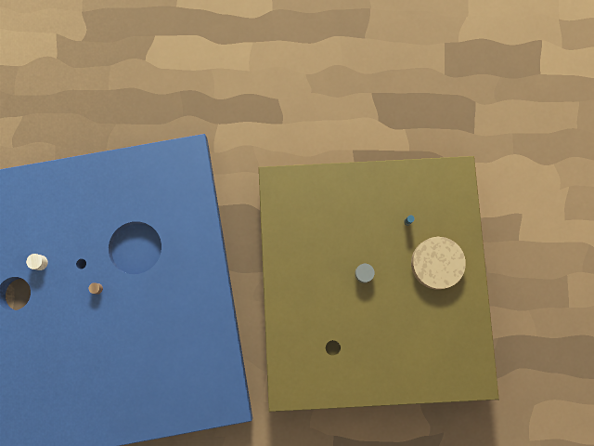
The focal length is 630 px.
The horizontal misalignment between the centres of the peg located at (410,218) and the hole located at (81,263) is 23 cm.
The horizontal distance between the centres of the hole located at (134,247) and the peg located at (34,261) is 7 cm.
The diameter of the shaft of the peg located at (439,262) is 3 cm.
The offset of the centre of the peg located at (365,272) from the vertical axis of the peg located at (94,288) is 18 cm.
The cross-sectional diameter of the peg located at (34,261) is 1 cm.
